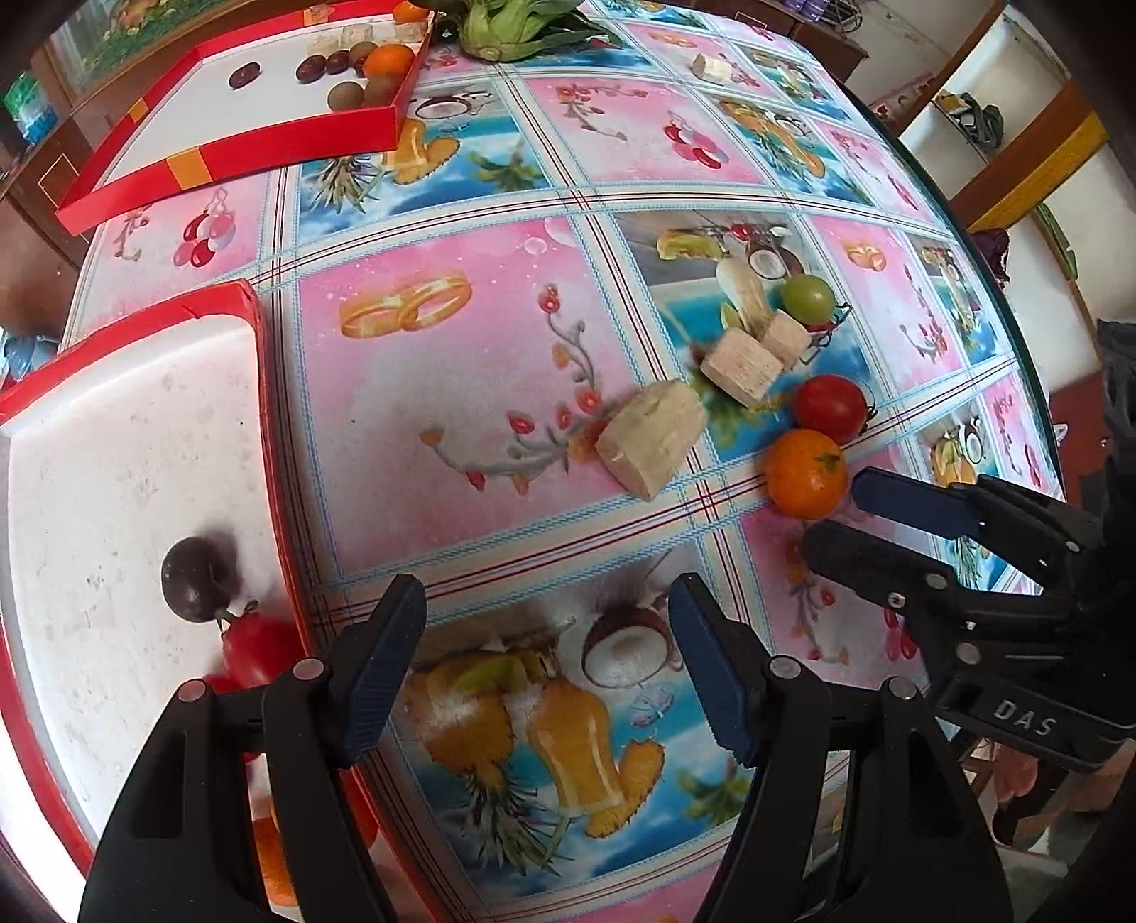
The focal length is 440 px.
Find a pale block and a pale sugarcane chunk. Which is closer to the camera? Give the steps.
Pale block: at (645, 444), depth: about 13.0 cm
Pale sugarcane chunk: at (787, 338), depth: about 15.4 cm
Comparison: 13.0 < 15.4
Closer: pale block
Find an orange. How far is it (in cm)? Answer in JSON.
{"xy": [806, 472], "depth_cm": 13.6}
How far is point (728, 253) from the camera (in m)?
0.187
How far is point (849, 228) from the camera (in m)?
0.217
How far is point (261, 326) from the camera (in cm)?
12.0
